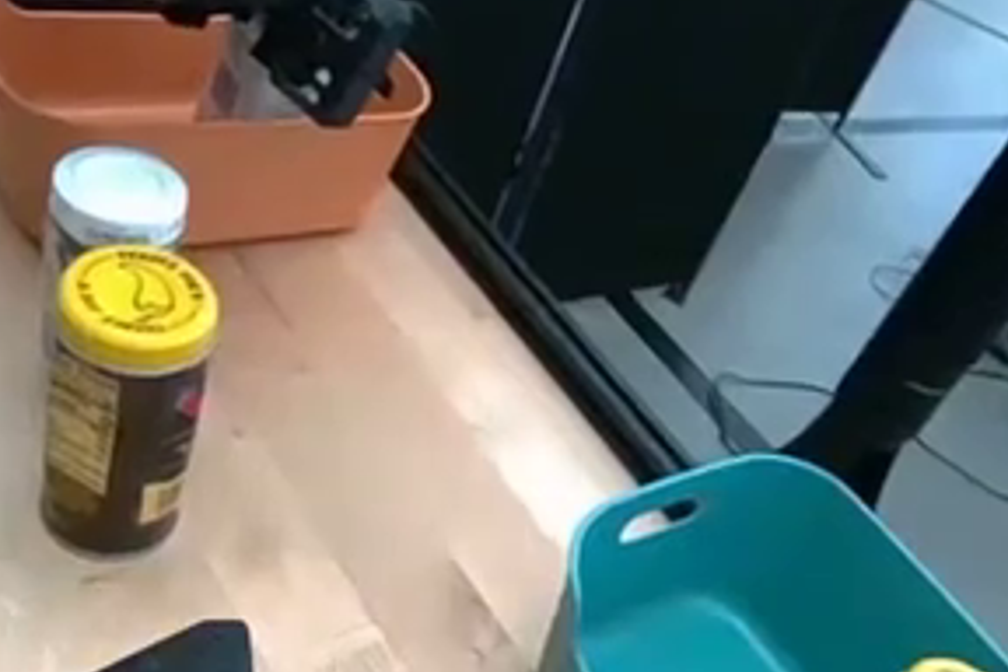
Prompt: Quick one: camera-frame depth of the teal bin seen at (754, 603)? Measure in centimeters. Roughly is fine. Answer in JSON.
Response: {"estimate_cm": 48}

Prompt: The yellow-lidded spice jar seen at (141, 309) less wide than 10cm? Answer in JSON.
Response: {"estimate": true}

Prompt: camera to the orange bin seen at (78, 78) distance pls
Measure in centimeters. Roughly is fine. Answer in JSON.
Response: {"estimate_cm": 57}

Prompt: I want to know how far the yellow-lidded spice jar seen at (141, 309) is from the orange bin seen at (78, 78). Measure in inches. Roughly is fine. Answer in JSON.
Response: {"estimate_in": 11}

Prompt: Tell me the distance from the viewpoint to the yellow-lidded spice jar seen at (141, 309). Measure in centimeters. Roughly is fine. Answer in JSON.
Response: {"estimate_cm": 35}

